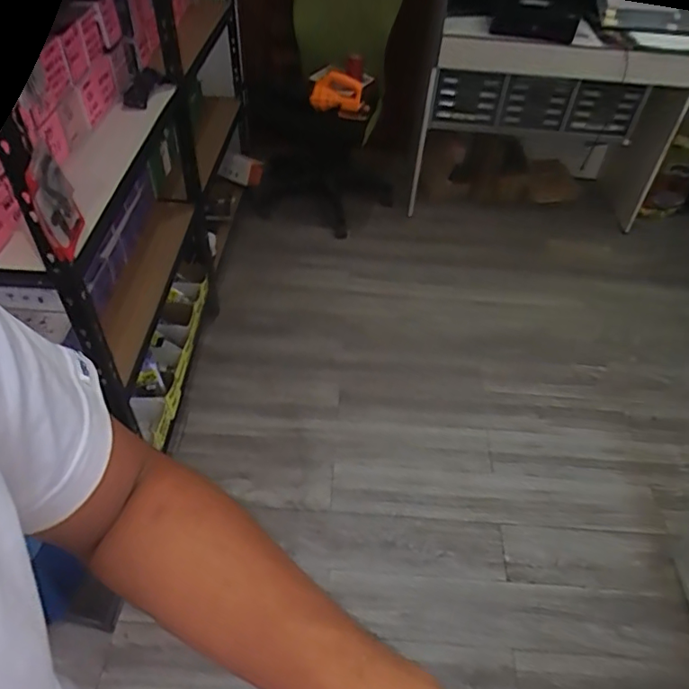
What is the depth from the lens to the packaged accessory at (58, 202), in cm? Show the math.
Opposite edges: (33, 147), (75, 254)
Real size parallel to the image plane ≈ 16.3 cm
Size in pixels = √((75 − 33)² + (254 − 147)²) = 115 px
Focal length ≈ 560 px
Distance from the camera = focal length × real size / size in pixels = 560 × 16.3 / 115 = 79.4 cm
